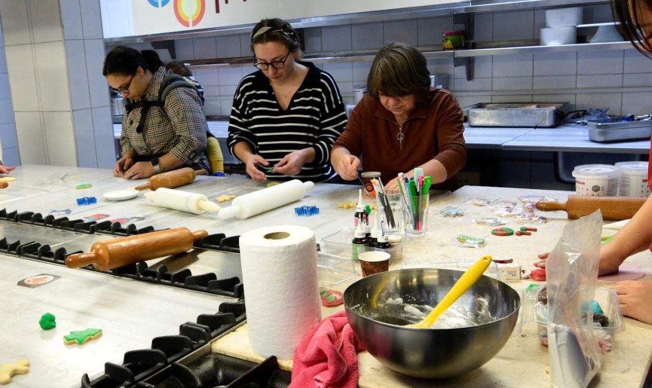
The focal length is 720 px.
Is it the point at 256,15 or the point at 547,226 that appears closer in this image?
the point at 547,226

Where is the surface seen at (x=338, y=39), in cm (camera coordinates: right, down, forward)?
(7, -125, 613)

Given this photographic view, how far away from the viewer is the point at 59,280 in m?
1.90

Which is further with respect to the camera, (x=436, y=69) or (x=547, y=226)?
(x=436, y=69)

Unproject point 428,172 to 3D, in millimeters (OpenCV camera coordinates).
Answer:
(372, -71, 2816)

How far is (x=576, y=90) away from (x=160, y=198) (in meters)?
3.61

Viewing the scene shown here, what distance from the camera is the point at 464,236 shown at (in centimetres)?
216

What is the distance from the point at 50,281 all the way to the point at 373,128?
5.48ft

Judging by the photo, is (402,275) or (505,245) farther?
(505,245)

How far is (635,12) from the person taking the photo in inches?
56.7

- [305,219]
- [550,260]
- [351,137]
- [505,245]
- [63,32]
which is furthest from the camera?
[63,32]

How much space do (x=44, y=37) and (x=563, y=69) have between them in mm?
3760

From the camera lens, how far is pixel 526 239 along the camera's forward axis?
212cm

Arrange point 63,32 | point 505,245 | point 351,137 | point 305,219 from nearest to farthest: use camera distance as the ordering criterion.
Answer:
point 505,245
point 305,219
point 351,137
point 63,32

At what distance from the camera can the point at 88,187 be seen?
3285mm

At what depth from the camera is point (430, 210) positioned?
2.55m

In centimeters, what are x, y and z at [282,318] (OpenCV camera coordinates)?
(-8, 23, 131)

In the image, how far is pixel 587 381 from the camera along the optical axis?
1187 mm

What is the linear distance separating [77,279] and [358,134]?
5.27 ft

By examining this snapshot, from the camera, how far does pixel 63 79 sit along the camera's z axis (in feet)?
17.5

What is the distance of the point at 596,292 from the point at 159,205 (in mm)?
1798

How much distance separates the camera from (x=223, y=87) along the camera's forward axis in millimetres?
6868

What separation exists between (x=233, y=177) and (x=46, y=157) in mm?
2837
